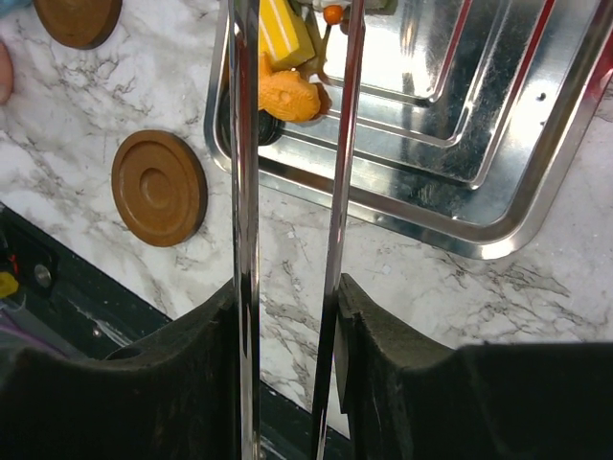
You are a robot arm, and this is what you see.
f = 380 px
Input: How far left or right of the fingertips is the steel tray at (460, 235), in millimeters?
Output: right: 110
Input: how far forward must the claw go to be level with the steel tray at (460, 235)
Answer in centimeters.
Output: 7.7
